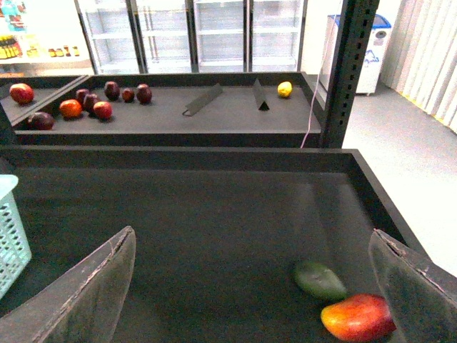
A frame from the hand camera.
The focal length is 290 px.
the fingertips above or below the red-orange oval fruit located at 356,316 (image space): Above
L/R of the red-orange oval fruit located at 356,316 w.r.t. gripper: Right
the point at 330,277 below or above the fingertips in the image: Below
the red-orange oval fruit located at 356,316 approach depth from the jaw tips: 19 centimeters
